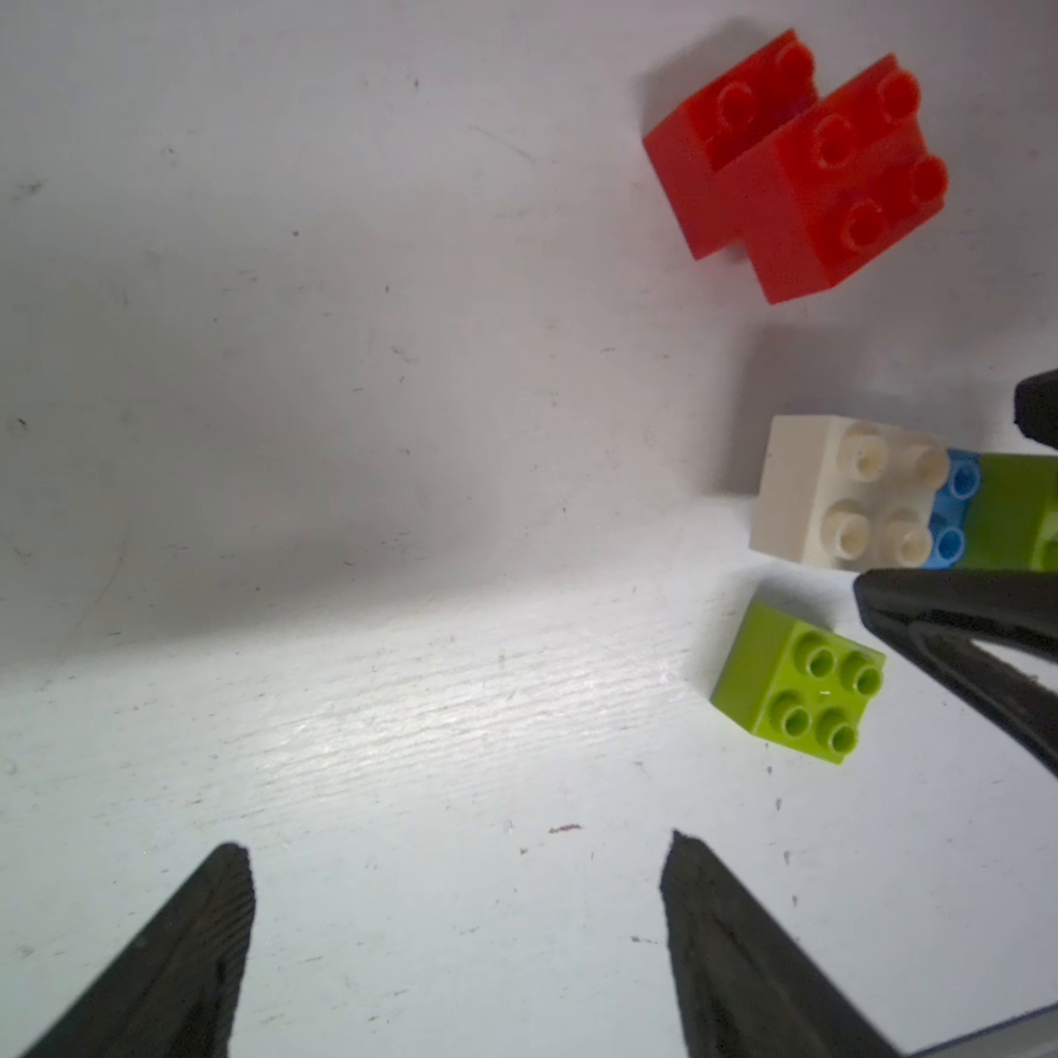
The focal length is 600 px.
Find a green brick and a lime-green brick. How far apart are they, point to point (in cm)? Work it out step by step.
Green brick: pixel (1056, 514), depth ≈ 14.5 cm
Lime-green brick: pixel (798, 683), depth ≈ 16.3 cm
Gap in the image plane ≈ 6.8 cm
Depth gap = 16.3 − 14.5 = 1.8 cm
Distance = √(gap in the image plane² + depth gap²) = √(6.8² + 1.8²) = 7.0 cm
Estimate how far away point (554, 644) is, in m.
0.167
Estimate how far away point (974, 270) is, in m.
0.171
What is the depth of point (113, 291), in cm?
13.4
